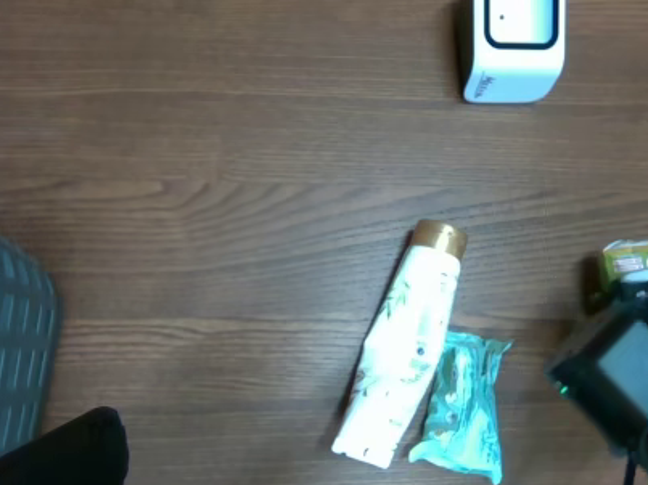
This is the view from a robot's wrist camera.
The spot at (x=140, y=150) is how far from the camera?
Looks like 49.7 centimetres.
Camera distance of the spot at (x=18, y=212)?
48.2 centimetres from the camera.
How far is the spot at (x=354, y=28) from where the picture was taken?
It's roughly 53.2 centimetres from the lens.
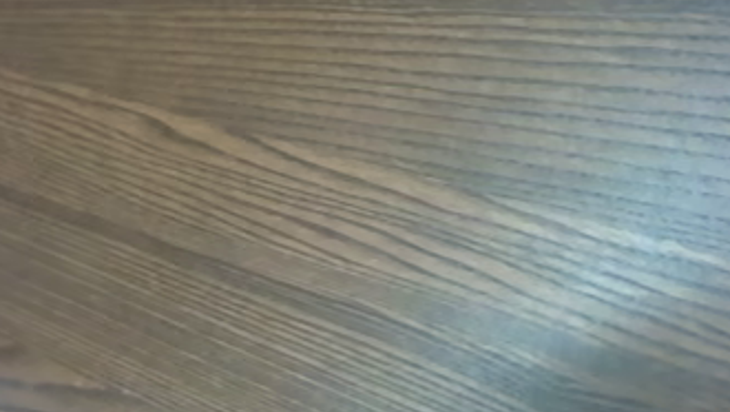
The spot at (x=408, y=58) is how far from the camera?
Looks like 38.2 centimetres.
Camera distance of the spot at (x=162, y=80)?
43.6 centimetres from the camera.
How far is the spot at (x=352, y=306) from where the picture was taken?
It's roughly 37.5 centimetres from the lens.
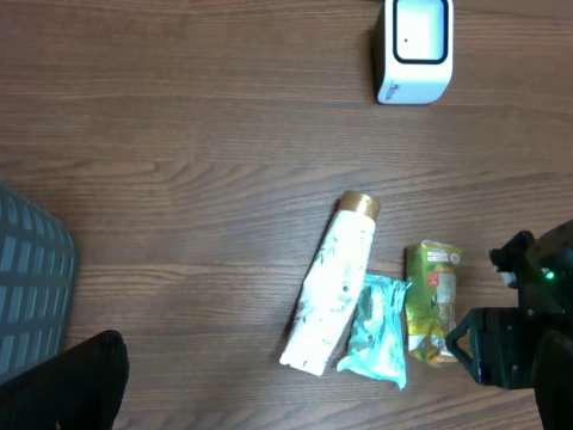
The spot at (x=10, y=38) is how far from the camera?
Looks like 50.7 centimetres.
Camera distance of the spot at (x=98, y=389)?
8.9 centimetres from the camera.
How far is the spot at (x=436, y=364) from where the picture was taken?
It's roughly 44.7 centimetres from the lens.
